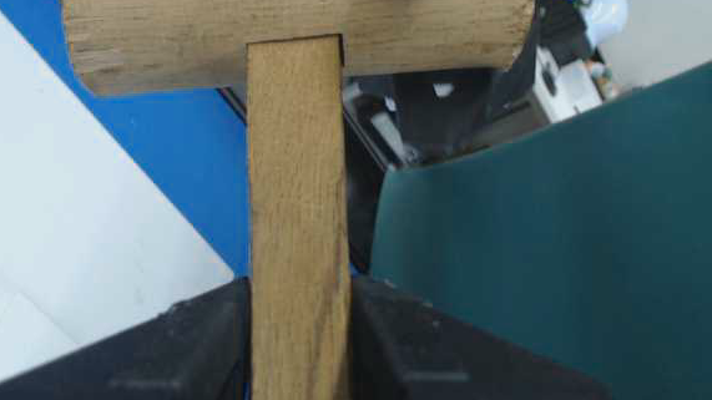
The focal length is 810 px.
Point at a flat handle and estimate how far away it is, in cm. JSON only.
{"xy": [298, 167], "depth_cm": 14.6}
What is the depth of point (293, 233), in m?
0.14
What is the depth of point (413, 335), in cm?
10.3
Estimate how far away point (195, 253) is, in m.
0.51
